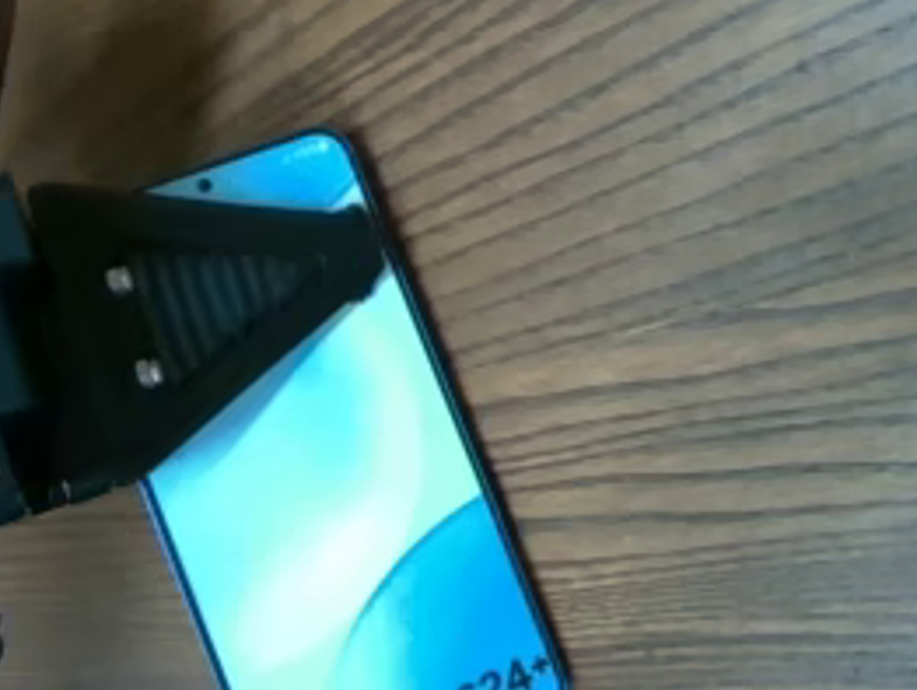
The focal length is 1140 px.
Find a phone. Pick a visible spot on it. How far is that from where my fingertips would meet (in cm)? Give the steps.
Where the fingertips would meet: pixel (505, 625), depth ≈ 9.5 cm
Phone: pixel (362, 530), depth ≈ 27.7 cm
Ahead = object depth - fingertip depth = 27.7 - 9.5 = 18.2 cm
Right of the fingertips ≈ -3.5 cm
Down from the fingertips ≈ 4.4 cm
Total distance = √(ahead² + right² + down²) = √(18.2² + (-3.5)² + 4.4²) = 19.0 cm
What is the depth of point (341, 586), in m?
0.275
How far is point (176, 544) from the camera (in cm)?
27.5
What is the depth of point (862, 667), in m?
0.247
